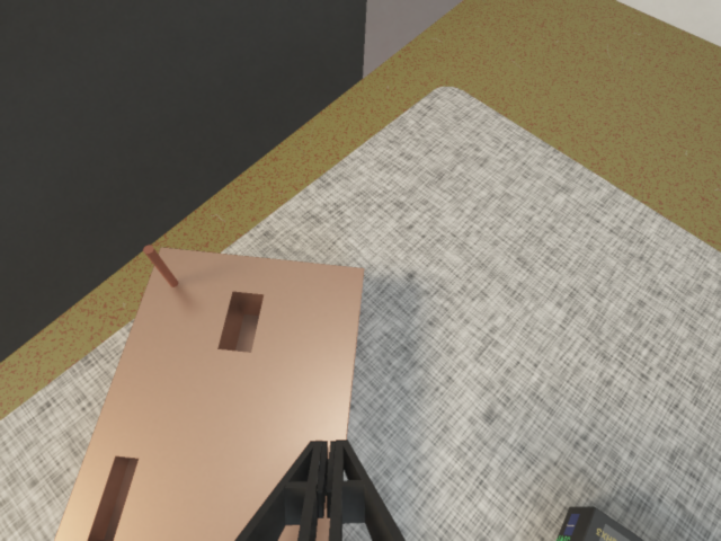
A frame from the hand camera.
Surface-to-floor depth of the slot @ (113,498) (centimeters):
1.4
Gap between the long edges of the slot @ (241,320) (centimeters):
1.6
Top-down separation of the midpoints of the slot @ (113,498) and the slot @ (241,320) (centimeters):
8.7
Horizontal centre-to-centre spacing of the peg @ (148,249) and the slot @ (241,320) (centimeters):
4.1
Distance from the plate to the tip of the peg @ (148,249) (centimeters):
3.3
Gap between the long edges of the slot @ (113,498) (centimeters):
1.0
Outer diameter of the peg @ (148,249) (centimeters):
0.4
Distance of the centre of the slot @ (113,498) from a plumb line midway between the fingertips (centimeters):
8.8
